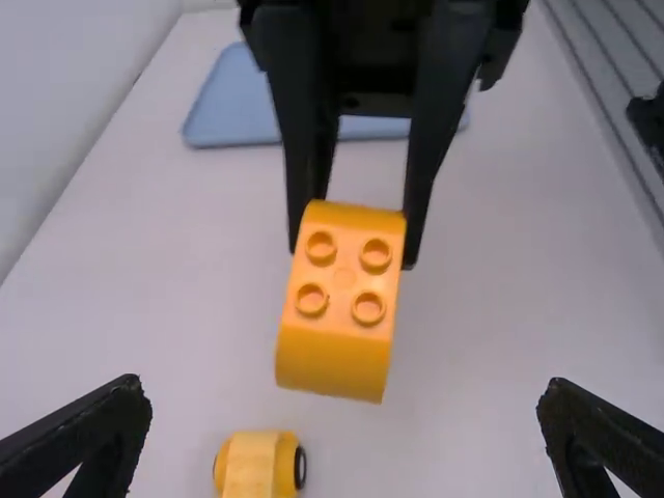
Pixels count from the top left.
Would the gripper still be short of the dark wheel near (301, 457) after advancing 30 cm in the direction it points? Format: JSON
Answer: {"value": false}
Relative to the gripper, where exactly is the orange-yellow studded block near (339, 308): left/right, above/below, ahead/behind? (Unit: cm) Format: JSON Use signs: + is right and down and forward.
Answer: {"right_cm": -0.1, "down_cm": -1.0, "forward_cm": 2.4}
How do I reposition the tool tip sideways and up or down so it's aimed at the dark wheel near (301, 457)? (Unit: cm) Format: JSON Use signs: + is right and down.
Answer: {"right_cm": -2.8, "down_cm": 17.7}
